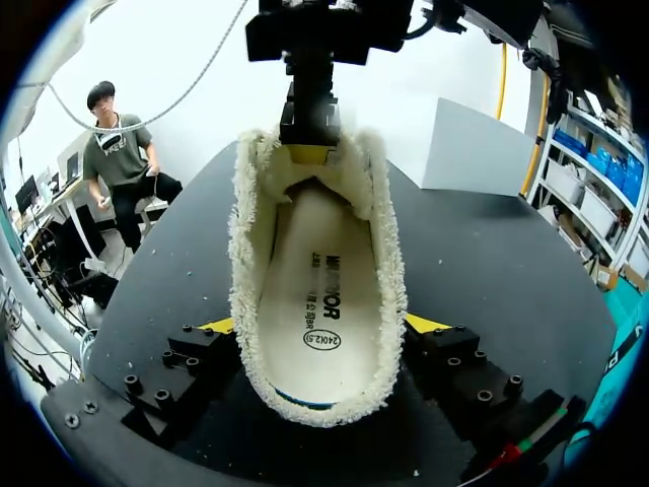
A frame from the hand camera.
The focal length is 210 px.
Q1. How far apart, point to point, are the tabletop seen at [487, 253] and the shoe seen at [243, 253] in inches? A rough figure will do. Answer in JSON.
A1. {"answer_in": 9}

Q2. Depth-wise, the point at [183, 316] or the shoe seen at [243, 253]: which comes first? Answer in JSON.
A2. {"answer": "shoe seen at [243, 253]"}

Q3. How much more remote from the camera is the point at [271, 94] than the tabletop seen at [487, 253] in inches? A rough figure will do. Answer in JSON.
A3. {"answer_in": 36}

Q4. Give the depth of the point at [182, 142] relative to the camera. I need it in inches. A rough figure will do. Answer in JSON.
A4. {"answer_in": 47}

